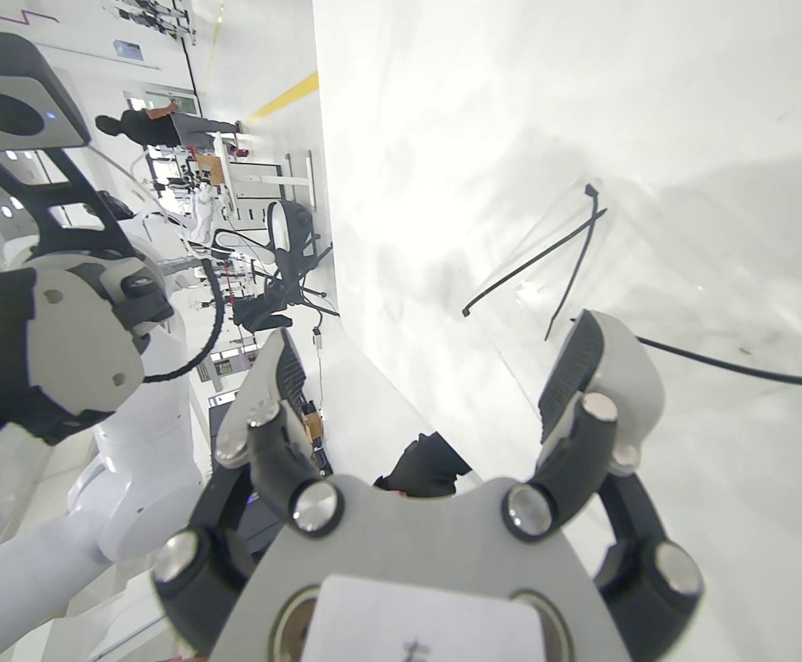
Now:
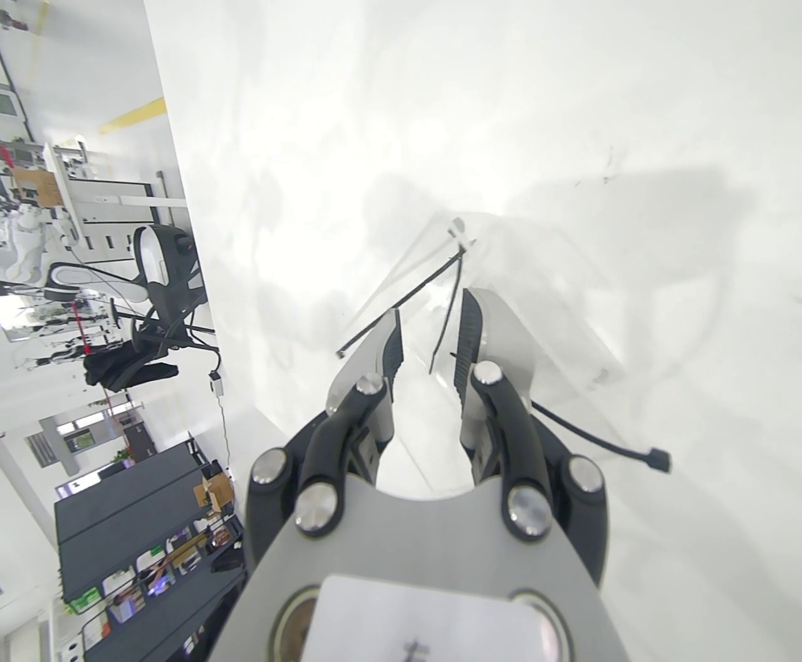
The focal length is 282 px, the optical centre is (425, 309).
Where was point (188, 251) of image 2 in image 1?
[304, 224]
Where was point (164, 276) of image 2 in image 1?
[287, 244]
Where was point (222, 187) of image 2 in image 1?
[359, 159]
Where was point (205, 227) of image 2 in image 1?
[340, 194]
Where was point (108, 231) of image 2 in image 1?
[250, 204]
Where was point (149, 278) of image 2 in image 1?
[276, 245]
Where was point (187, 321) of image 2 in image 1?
[300, 283]
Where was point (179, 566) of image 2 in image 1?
hidden
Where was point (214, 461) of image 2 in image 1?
[310, 402]
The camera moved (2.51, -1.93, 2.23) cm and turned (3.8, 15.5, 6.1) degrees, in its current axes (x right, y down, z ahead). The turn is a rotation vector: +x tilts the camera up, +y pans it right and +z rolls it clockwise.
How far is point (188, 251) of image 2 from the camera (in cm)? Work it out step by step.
Match in image 1: (304, 224)
Lens distortion: small
Corrected for the turn = (304, 224) rotated by (-3.8, -15.5, -6.1) degrees = (193, 251)
Parallax in x = 193 - 188 = 5 px, too small to triangulate
Depth by eye ~ 217.0 cm
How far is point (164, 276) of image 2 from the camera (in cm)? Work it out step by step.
Match in image 1: (287, 244)
Lens distortion: small
Corrected for the turn = (287, 244) rotated by (-3.8, -15.5, -6.1) degrees = (171, 275)
Parallax in x = 171 - 164 = 7 px, too small to triangulate
Depth by eye ~ 203.6 cm
